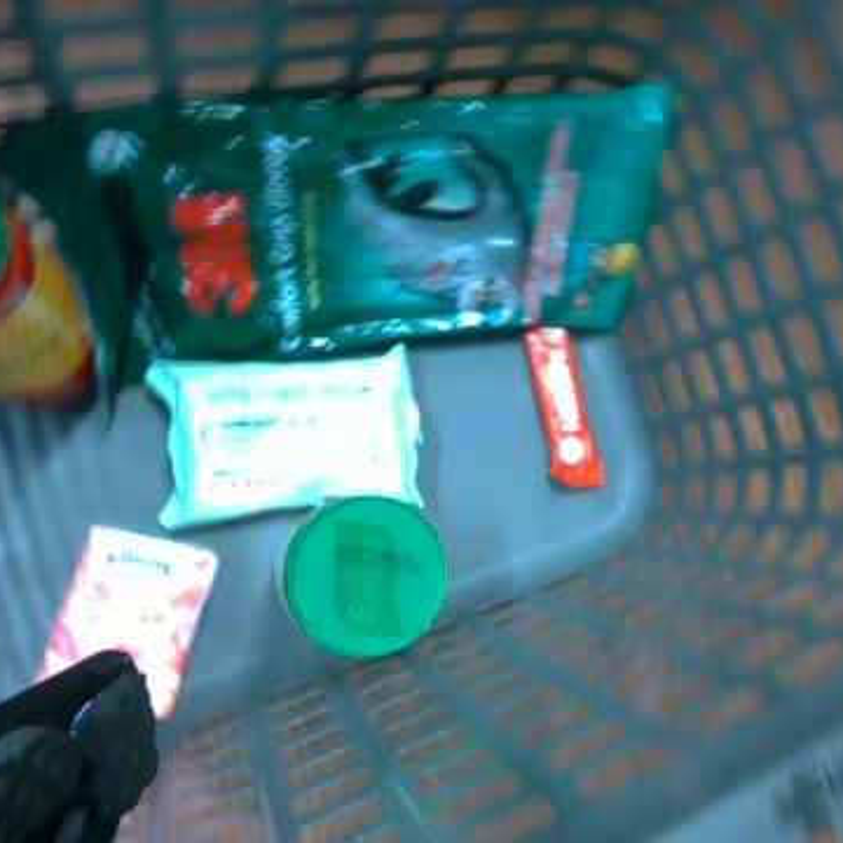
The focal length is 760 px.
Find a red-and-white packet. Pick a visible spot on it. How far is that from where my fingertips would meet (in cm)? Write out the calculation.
Where the fingertips would meet: pixel (508, 693), depth ≈ 9.5 cm
Red-and-white packet: pixel (141, 586), depth ≈ 34.8 cm
Ahead = object depth - fingertip depth = 34.8 - 9.5 = 25.3 cm
Right of the fingertips ≈ -17.2 cm
Down from the fingertips ≈ 4.1 cm
Straight-line distance = sqrt(ahead^2 + right^2 + down^2) = sqrt(25.3^2 + (-17.2)^2 + 4.1^2) = 30.9 cm
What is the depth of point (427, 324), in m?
0.376
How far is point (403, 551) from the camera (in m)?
0.303
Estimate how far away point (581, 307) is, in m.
0.401
